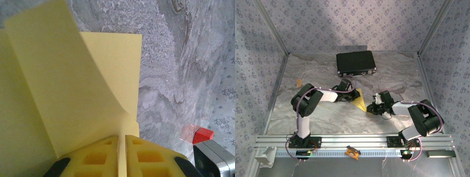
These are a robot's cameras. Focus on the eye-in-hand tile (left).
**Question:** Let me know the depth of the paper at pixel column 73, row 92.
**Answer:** Around 6.3 cm.

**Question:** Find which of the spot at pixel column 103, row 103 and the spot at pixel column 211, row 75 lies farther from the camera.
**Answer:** The spot at pixel column 211, row 75.

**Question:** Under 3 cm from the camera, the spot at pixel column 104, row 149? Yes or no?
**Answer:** No.

